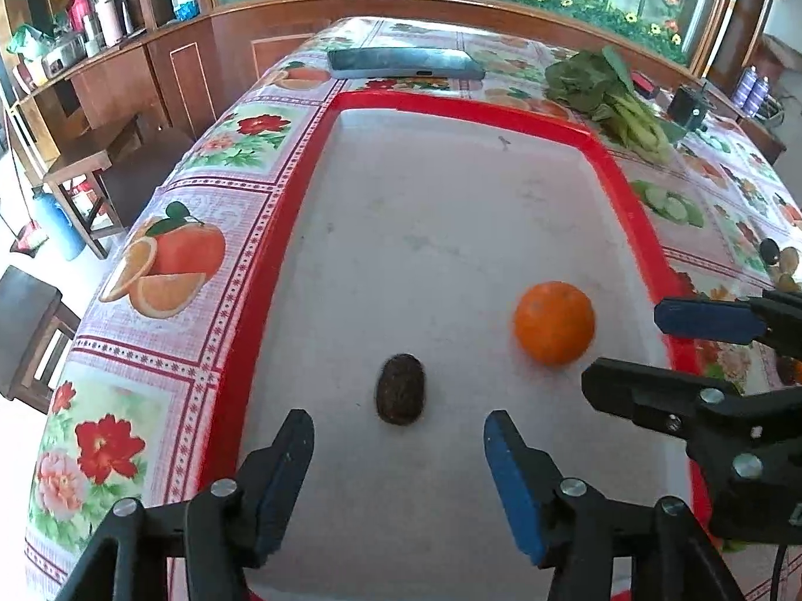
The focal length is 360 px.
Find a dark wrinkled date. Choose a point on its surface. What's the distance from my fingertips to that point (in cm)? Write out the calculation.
Where the fingertips would meet: pixel (398, 417), depth ≈ 13.1 cm
Dark wrinkled date: pixel (399, 389), depth ≈ 13.1 cm
Forward = object depth − fingertip depth = 13.1 − 13.1 = 0.0 cm
Right of the fingertips ≈ 0.0 cm
Down from the fingertips ≈ -1.1 cm
Straight-line distance = √(forward² + right² + down²) = √(0.0² + 0.0² + (-1.1)²) = 1.1 cm
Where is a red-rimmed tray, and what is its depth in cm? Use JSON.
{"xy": [298, 184], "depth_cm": 17.7}
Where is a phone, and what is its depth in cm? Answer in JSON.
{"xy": [406, 63], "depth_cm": 30.5}
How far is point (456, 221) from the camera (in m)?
0.197
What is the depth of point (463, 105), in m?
0.227
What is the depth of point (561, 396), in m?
0.148
